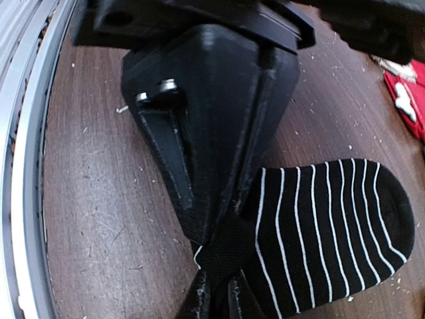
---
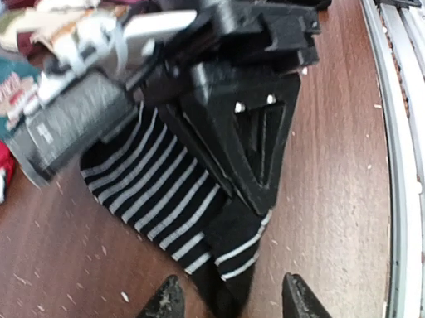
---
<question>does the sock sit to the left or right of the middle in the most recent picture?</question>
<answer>Left</answer>
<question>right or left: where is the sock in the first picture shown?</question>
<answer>Right</answer>
